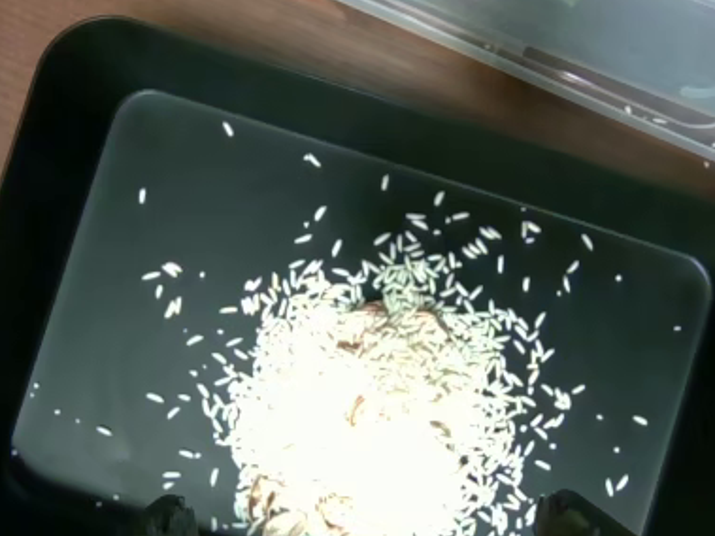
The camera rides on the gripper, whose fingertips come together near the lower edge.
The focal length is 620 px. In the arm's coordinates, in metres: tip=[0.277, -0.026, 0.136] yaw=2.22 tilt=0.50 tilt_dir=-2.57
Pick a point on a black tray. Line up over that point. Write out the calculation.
Black tray: pixel (672, 325)
Going straight down, the gripper lands at: (343, 413)
Gap right in the picture ≈ 0.129 m
Gap up in the picture ≈ 0.035 m
Picture right, in the arm's axes = (cos(yaw), sin(yaw)) = (cos(2.22), sin(2.22)) = (-0.605, 0.797)
Picture up, in the arm's axes = (-sin(yaw), cos(yaw)) = (-0.797, -0.605)
Move = gap right × picture right + gap up × picture up = 0.129 × (-0.605, 0.797) + 0.035 × (-0.797, -0.605) = (-0.106, 0.082) m
Goal = tip + move = (0.277, -0.026) + (-0.106, 0.082) = (0.171, 0.056) m
Distance to move = √((-0.106)² + 0.082²) = 0.134 m
Lined up already (within 0.02 m)? 0.134 ≥ 0.02, so no
